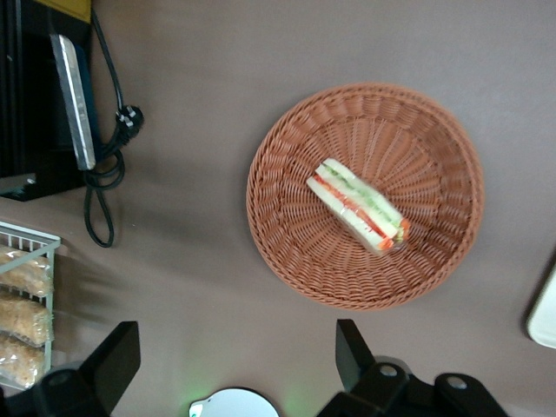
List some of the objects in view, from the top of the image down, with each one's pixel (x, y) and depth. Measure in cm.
- brown wicker basket: [398, 139]; 43.7 cm
- black electrical appliance: [37, 158]; 41.8 cm
- wrapped sandwich: [370, 217]; 36.8 cm
- white wire rack: [37, 243]; 55.9 cm
- packaged bread: [34, 277]; 53.3 cm
- packaged bread: [29, 321]; 54.2 cm
- packaged bread: [21, 363]; 55.7 cm

